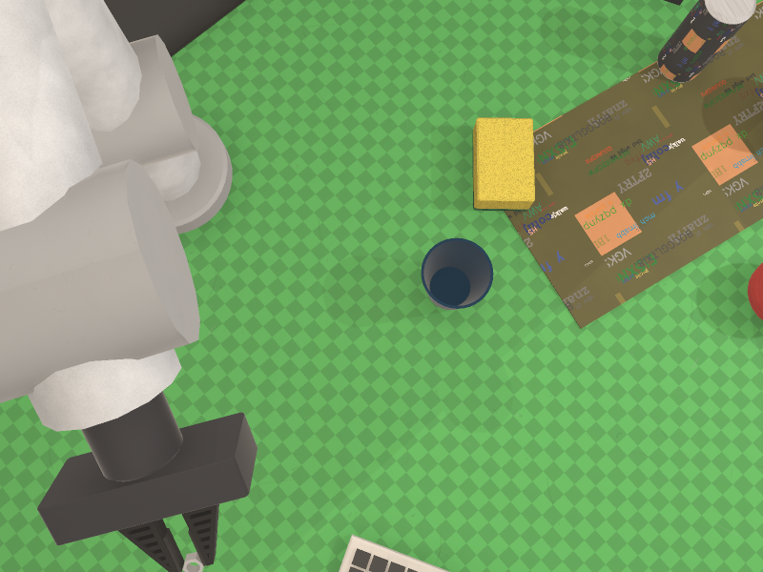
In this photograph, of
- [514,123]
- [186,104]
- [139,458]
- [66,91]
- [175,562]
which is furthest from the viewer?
[514,123]

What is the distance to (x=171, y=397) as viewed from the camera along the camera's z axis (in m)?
0.78

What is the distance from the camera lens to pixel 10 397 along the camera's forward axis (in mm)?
376

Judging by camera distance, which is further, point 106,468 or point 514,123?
point 514,123

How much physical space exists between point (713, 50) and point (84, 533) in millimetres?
763

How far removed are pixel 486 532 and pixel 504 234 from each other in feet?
1.08

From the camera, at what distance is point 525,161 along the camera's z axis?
78.6 cm

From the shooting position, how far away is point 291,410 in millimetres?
774

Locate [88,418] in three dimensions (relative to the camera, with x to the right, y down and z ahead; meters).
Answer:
(-0.157, 0.071, 0.377)

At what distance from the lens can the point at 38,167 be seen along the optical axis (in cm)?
35.1

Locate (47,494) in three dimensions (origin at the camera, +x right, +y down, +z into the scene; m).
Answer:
(-0.203, 0.126, 0.426)

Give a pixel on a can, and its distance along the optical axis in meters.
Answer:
(702, 36), 0.753 meters

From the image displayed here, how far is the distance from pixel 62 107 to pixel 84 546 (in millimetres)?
552

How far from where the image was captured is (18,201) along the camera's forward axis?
34.6cm

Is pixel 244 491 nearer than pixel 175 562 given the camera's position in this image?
Yes

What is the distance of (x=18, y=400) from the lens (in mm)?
775

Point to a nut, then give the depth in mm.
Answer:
(193,559), 461 mm

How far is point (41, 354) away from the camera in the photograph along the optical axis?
353mm

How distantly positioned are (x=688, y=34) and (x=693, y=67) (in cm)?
5.0
